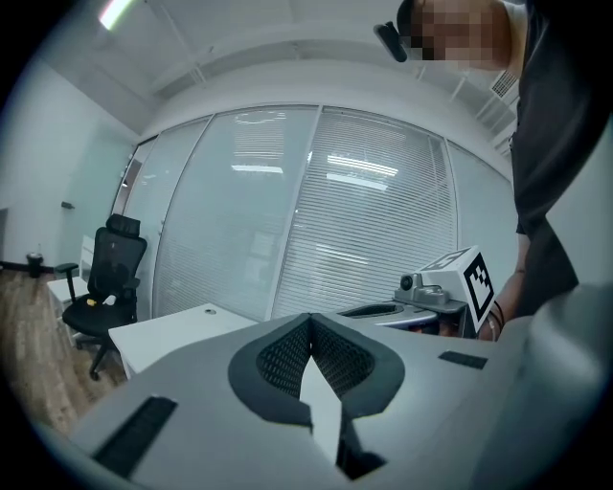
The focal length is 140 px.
How far into the scene is point (277, 227), counting from the camera (centimeters)?
79.5cm.

In this picture, how far from the camera is point (203, 142) (centimeters)?
96.8cm.

Give me the depth of point (419, 156). In centimeters, please.
77.2cm.

I wonder if point (254, 266) is further away from the camera than point (198, 175). True or false?
False.

Tell me how far into the scene point (275, 167) sits, measured from the camera. In centimeters, please.
85.0cm.

Compute the depth of point (352, 143) in camera coordinates. In centimeters, please.
82.8cm.

